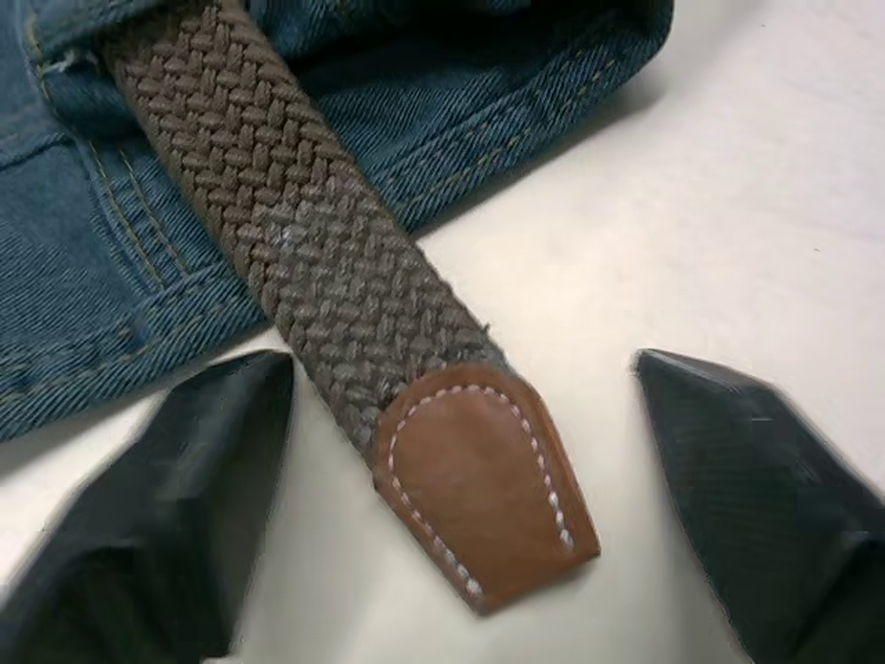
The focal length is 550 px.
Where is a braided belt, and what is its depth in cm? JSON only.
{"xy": [457, 439], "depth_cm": 8.5}
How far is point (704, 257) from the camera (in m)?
0.116
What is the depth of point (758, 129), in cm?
12.7
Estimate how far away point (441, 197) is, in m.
0.114
